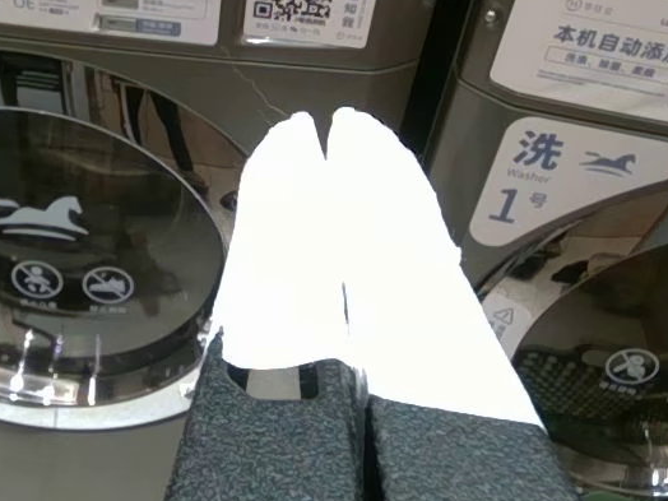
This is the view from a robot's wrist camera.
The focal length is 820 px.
I want to know how far the surface at (444, 49) is from the camera. Tell me briefly. -> It's 74.7cm away.
Can you tell how far the surface at (205, 131) is from the camera? Tell me briefly. -> Somewhere near 72.9cm.
Could you work out the distance between the surface at (4, 204) and the surface at (279, 86)? Tell me briefly. -> Straight line: 31.0cm.
Now find how far the surface at (205, 131) is from the surface at (444, 49). Tell me briefly. -> 22.5cm or so.
Which is the more faraway one, the surface at (154, 458) or the surface at (279, 86)? Tell me briefly. -> The farther one is the surface at (154, 458).
Calculate the distance from the surface at (154, 458) to the surface at (21, 13). Tell me briefly. -> About 65.1cm.
Is the surface at (21, 13) further away from the camera than the surface at (4, 204)? -> no
Depth to the surface at (18, 291), please. Tell me briefly. -> Looks like 88.1cm.
